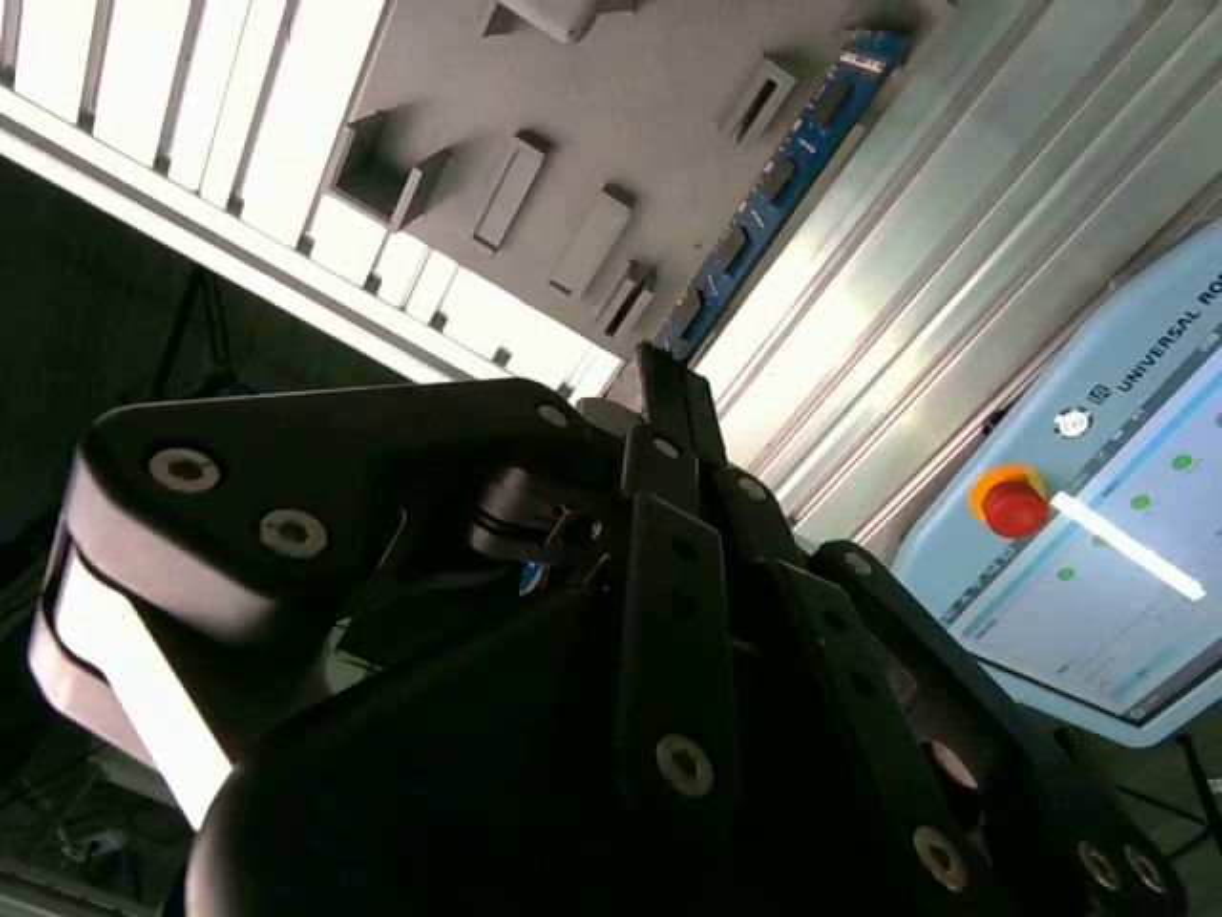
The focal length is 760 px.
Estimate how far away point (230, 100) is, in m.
0.36
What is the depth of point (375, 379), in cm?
133.9
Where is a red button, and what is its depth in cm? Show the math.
Location: (1016, 511)
Endpoints: (991, 488), (1036, 532)
Apparent size = √((1036 − 991)² + (532 − 488)²) = 63 px
Actual size ≈ 3.1 cm
Depth = focal length × actual size ÷ apparent size = 760 × 3.1 ÷ 63 = 37.4 cm
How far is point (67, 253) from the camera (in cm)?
127.8
